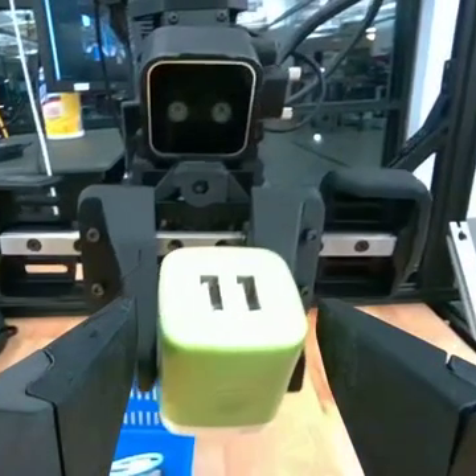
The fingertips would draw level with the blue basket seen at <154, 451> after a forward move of 18.0 cm.
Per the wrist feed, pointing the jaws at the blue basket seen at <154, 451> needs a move down.
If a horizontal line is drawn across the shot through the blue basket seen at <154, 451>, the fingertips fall above it.
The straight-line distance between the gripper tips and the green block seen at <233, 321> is 1.2 cm.
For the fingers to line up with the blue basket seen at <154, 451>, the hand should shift 3.0 cm left.
